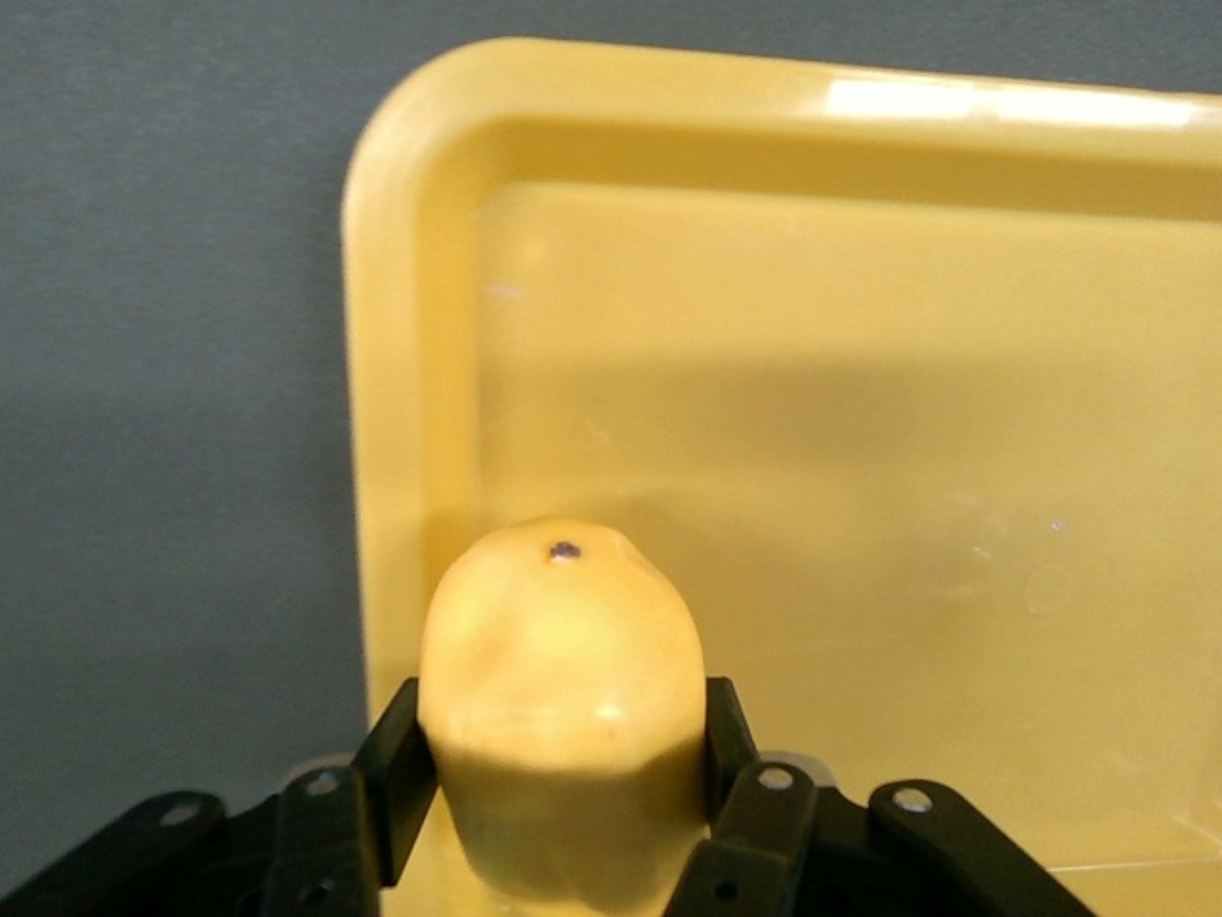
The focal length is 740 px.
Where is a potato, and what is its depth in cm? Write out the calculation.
Position in the image: (560, 726)
Edges: (419, 712), (706, 720)
Span in the image = sqrt((706 - 419)^2 + (720 - 712)^2) = 287 px
Actual span: about 5.4 cm
Depth = focal length * actual span / span in the image = 740 * 5.4 / 287 = 13.9 cm
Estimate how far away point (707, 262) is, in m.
0.186
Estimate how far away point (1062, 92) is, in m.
0.160
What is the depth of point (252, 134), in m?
0.170
